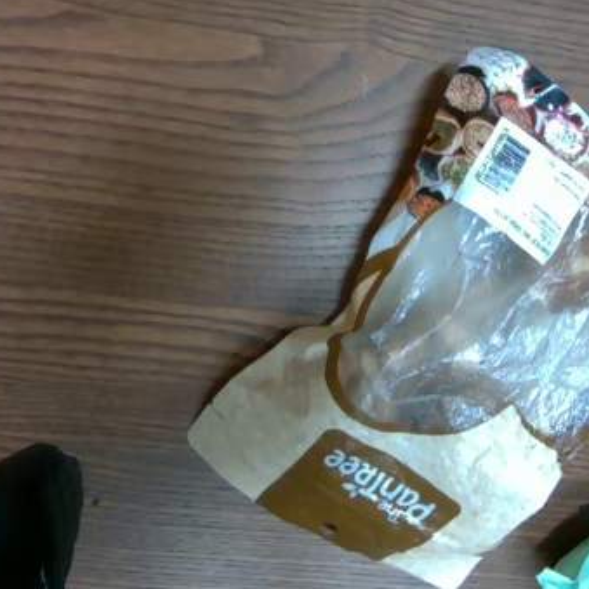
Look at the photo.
Q: The tan-and-brown crinkly plastic snack bag at (397,430) — how far ahead of the fingertips along the approach axis? (in centimeters) Roughly is fine.
A: 10
Q: Sideways distance, fingertips to the white barcode sticker at (523,190)? (in centimeters) Roughly is fine. Count right as positive.
A: 7
Q: Is the tan-and-brown crinkly plastic snack bag at (397,430) within 5 cm of the gripper's line of approach? Reply YES or NO.
A: NO
